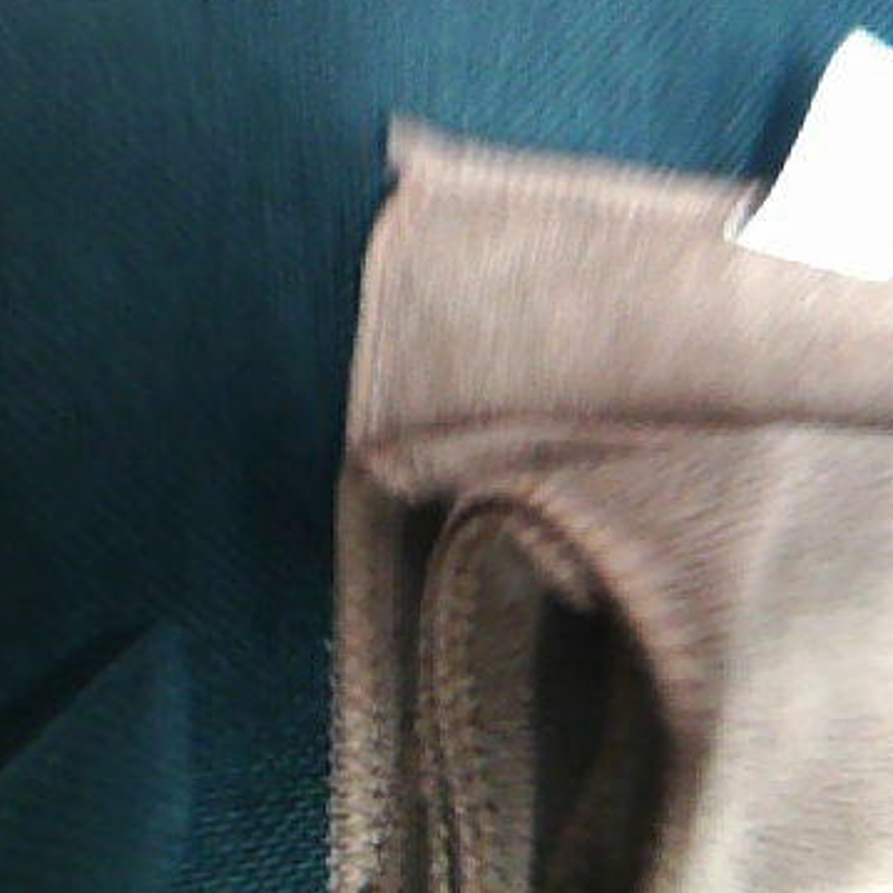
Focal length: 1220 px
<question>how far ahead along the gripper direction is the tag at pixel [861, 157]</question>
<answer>Approximately 8.6 cm.</answer>
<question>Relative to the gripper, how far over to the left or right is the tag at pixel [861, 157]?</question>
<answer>4.4 cm right.</answer>
